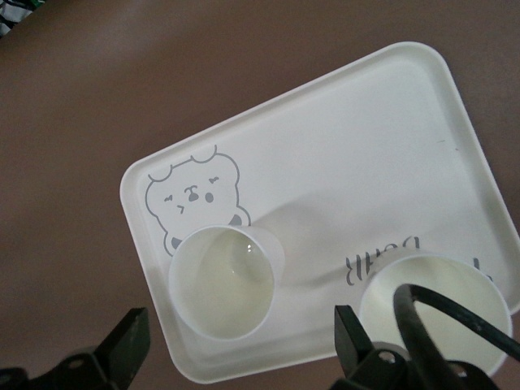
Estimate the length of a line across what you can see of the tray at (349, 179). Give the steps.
Real span ≈ 31.1 cm
Edge pixels: (149, 286), (492, 177)
Apparent span = √((492 - 149)² + (286 - 177)²) = 360 px
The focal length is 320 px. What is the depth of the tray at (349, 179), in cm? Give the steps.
Distance from the camera = focal length · real span / apparent span = 320 · 31.1 / 360 = 27.6 cm
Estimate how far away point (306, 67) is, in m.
0.27
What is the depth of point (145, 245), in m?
0.31
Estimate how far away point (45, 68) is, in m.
0.35
